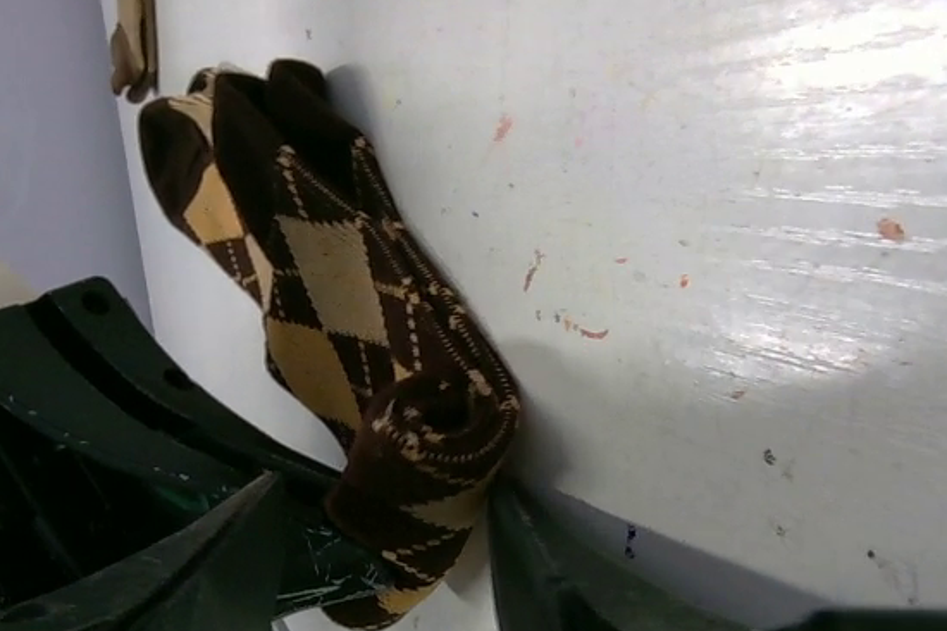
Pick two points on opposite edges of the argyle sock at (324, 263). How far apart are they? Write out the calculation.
Physical span ≈ 13.7 cm
Endpoints: (247, 73), (449, 570)
Span in pixels = sqrt((449 - 247)^2 + (570 - 73)^2) = 536 px
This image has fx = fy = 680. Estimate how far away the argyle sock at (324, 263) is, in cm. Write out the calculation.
Depth = focal length * physical span / span in pixels = 680 * 13.7 / 536 = 17.4 cm
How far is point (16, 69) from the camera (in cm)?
60.6
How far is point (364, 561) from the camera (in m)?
0.16
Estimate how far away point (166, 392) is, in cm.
18.4
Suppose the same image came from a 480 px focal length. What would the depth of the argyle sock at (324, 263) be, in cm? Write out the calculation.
Depth = focal length * physical span / span in pixels = 480 * 13.7 / 536 = 12.3 cm
